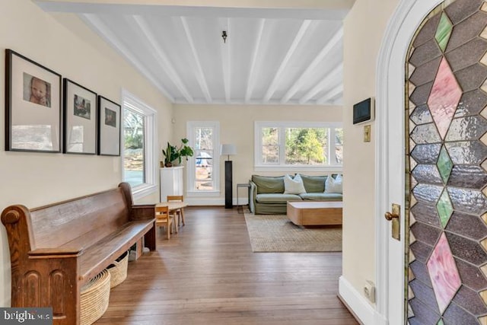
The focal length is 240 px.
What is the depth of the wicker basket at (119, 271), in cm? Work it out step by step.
Edges: (128, 250), (111, 288)
Real size: about 40.6 cm
Size in pixels = sqrt((128 - 111)^2 + (288 - 250)^2) = 42 px
Distance = focal length * real size / size in pixels = 240 * 40.6 / 42 = 232.0 cm
